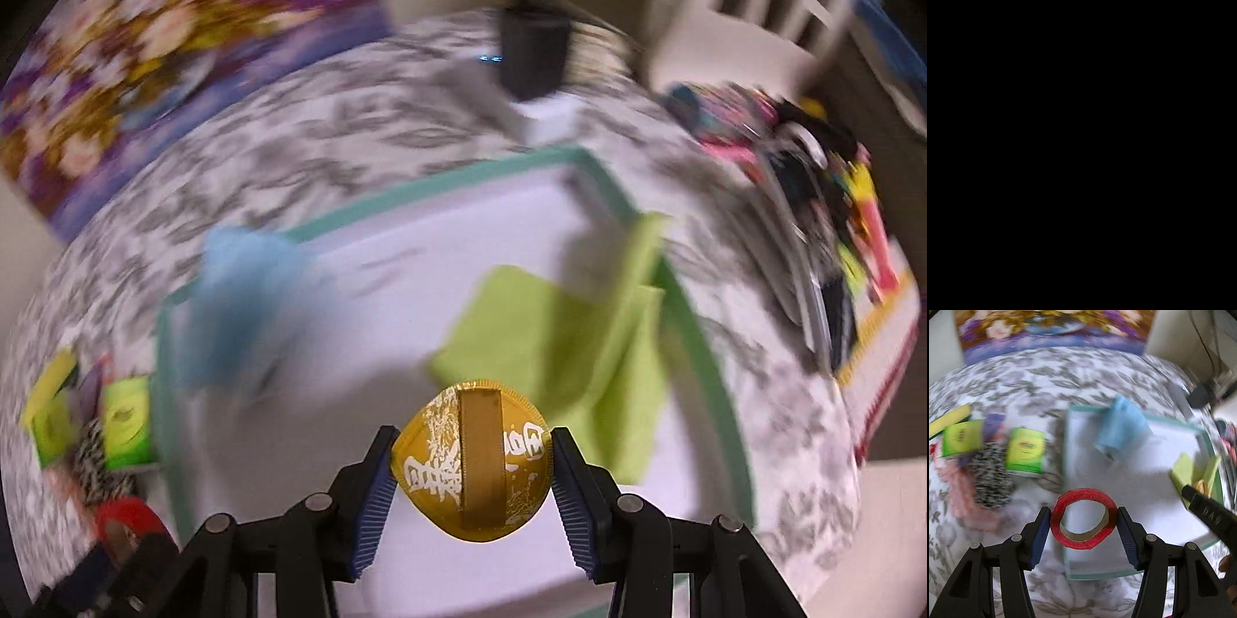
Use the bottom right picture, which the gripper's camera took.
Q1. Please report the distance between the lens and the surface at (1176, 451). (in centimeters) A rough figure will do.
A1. 23 centimeters, roughly.

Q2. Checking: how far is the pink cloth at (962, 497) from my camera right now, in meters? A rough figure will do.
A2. That's 0.14 meters.

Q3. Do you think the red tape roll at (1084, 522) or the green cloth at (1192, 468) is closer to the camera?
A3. The red tape roll is closer to the camera.

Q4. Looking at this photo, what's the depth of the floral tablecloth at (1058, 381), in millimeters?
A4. Somewhere near 259 millimeters.

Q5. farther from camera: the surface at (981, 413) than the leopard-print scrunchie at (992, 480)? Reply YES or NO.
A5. YES

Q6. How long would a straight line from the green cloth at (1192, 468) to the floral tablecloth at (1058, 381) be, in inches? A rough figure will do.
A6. Close to 12 inches.

